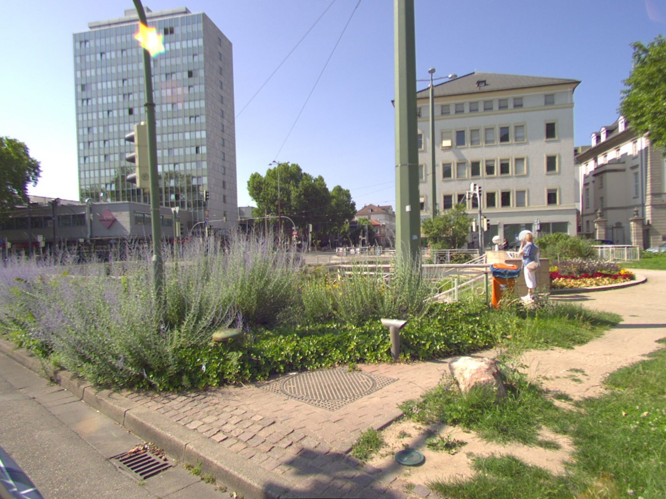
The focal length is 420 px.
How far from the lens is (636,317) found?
751 centimetres

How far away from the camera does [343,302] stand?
21.5ft

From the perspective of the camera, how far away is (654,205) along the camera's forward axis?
4548cm

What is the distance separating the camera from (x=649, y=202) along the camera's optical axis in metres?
45.9

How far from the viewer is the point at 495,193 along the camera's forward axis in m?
48.8

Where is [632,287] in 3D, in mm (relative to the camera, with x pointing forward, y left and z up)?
(12048, -8552, -1056)

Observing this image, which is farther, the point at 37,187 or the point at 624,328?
the point at 37,187

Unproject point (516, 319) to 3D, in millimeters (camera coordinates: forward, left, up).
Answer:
(6391, -2795, -1043)

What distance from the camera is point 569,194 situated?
155 feet

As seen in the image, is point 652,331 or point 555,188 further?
point 555,188

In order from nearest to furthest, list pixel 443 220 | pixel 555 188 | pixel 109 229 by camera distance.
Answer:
1. pixel 443 220
2. pixel 555 188
3. pixel 109 229

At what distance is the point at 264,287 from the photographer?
5.87m

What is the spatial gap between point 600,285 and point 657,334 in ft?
22.6

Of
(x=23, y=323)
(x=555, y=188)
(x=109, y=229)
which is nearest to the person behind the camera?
(x=23, y=323)

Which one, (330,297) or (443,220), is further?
(443,220)

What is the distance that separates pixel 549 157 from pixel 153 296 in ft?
169

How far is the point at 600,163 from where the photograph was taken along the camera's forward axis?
2266 inches

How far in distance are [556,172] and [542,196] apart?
286cm

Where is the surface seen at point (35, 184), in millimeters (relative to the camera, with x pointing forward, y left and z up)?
(63331, 46124, 9742)

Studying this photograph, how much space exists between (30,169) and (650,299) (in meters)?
76.8

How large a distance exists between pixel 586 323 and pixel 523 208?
150 ft

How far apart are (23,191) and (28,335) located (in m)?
67.8

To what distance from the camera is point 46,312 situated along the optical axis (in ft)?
19.4
